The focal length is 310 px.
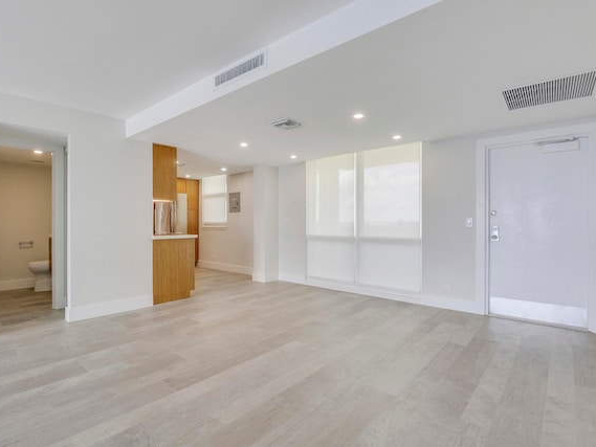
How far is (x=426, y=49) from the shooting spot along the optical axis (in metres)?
2.09

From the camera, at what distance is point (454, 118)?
357 centimetres

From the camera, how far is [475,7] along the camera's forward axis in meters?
1.68

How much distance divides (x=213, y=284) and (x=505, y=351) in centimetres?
472

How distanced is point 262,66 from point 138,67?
3.83ft

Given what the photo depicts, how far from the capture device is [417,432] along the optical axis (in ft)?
5.90

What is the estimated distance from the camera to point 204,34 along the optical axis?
7.25 feet

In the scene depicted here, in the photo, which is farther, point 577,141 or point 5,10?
point 577,141

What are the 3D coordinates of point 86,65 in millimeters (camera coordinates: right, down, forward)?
(-1842, -1373, 2644)

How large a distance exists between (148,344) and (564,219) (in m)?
4.75

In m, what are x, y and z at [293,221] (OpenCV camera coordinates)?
(-0.10, -0.04, 6.32)

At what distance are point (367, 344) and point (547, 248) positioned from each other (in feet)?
8.38

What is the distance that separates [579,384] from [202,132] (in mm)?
4364

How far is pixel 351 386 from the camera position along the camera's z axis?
2.29 meters

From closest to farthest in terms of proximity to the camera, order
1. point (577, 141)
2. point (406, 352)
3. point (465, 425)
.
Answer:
point (465, 425), point (406, 352), point (577, 141)

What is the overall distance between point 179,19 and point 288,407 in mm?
2637

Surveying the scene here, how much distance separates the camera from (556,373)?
2567 mm

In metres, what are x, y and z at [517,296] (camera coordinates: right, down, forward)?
(2.74, 0.92, 4.01)

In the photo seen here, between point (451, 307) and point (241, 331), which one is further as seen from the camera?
point (451, 307)

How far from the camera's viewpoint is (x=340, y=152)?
521cm

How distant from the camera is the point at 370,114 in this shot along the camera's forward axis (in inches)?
133

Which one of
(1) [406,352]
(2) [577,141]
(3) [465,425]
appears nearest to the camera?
(3) [465,425]

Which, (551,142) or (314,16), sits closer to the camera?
(314,16)
